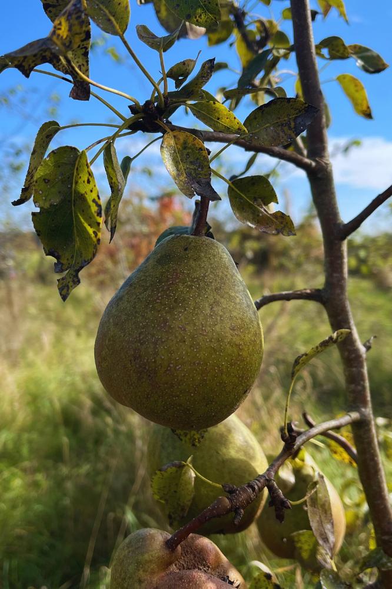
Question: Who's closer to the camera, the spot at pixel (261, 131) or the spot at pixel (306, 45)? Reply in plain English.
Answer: The spot at pixel (261, 131), by the look of it.

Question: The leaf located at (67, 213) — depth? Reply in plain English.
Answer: It's about 13.2 inches away.

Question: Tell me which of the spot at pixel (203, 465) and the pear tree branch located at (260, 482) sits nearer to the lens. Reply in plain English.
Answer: It's the pear tree branch located at (260, 482).

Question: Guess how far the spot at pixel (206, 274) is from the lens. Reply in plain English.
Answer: Maybe 13.5 inches.

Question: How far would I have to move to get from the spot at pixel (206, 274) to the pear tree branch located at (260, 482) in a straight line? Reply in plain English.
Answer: Just about 4.1 inches.

